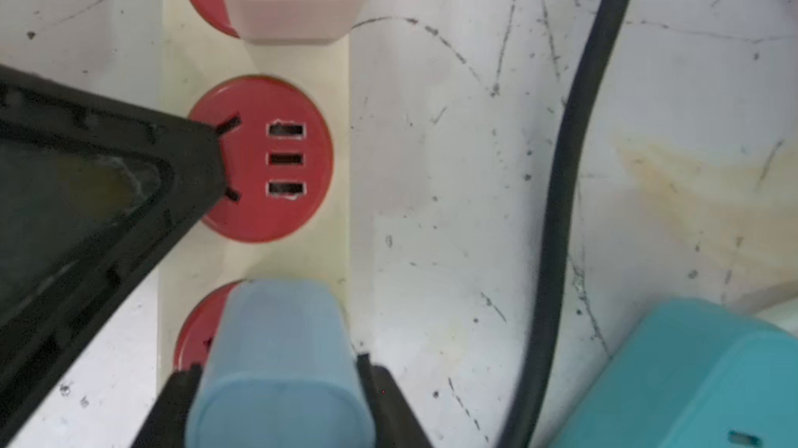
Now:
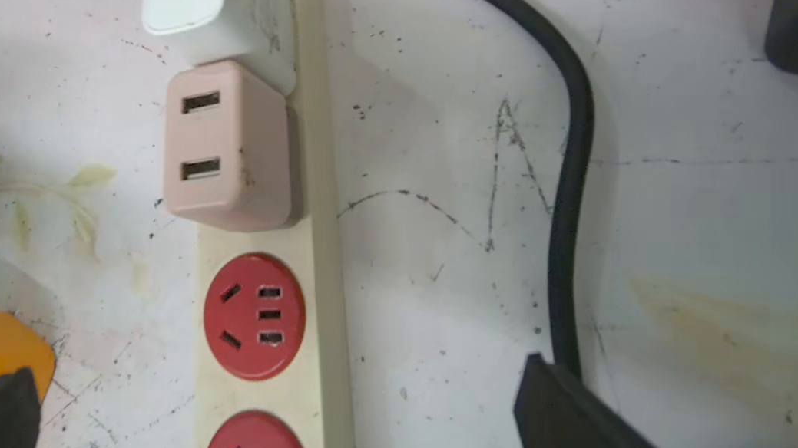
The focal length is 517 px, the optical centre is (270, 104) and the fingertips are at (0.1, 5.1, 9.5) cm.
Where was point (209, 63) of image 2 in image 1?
out of view
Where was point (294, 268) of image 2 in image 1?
[318, 100]
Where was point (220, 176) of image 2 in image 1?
out of view
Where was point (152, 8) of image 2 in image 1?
out of view
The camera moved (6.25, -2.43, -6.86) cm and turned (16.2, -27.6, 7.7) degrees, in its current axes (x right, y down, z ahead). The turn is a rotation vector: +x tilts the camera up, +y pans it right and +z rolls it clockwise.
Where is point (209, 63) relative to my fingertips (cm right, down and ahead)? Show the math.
Same point in image 1: out of view, so can't triangulate
Depth: about 15.4 cm
Right of the camera = (x - centre x) * depth / focal length = (209 - 270) * 15.4 / 517 = -1.8 cm
Down from the camera = (y - centre y) * depth / focal length = (63 - 104) * 15.4 / 517 = -1.2 cm
Offset = (right, down, depth) - fingertips = (-1.8, -1.2, 15.4) - (0.1, 5.1, 9.5) = (-1.9, -6.3, 5.9) cm
Would closing now pinch that exact spot? no
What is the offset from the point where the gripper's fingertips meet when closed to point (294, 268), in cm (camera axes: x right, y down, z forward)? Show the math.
Same point in image 1: (318, 100)
Lens distortion: small
Without the rotation = (318, 100) rotated by (-16.2, 27.6, -7.7) degrees = (624, 238)
Parallax in x = 624 - 294 = 330 px
Pixels from centre = 624 - 270 = 354 px
Depth = (focal length * move right - pixels from centre * move ahead) / parallax = (517 * 6.25 - 354 * (-6.86)) / 330 = (3231.25 - (-2428.44)) / 330 = 5659.69 / 330 = 17.2 cm
Right of the camera: about 0.8 cm
Down from the camera: about 5.1 cm
Offset = (right, down, depth) - fingertips = (0.8, 5.1, 17.2) - (0.1, 5.1, 9.5) = (0.7, 0.0, 7.7) cm
Would closing now pinch that exact spot? no
